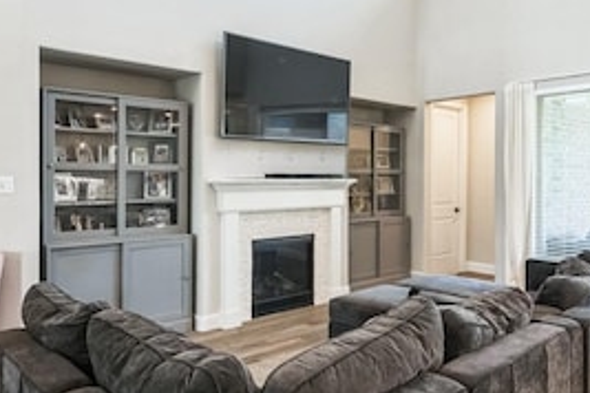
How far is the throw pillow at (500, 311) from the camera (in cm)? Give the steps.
Opposite edges: (467, 306), (533, 306)
Physical size ≈ 28.0 cm
Size in the image = 533 - 467 = 66 px
Focal length ≈ 540 px
Distance from the camera = focal length × physical size / size in the image = 540 × 28.0 / 66 = 229.1 cm
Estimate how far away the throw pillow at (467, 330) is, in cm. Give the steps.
Opposite edges: (444, 334), (500, 334)
Physical size ≈ 20.6 cm
Size in the image = 500 - 444 = 56 px
Distance from the camera = focal length × physical size / size in the image = 540 × 20.6 / 56 = 198.6 cm
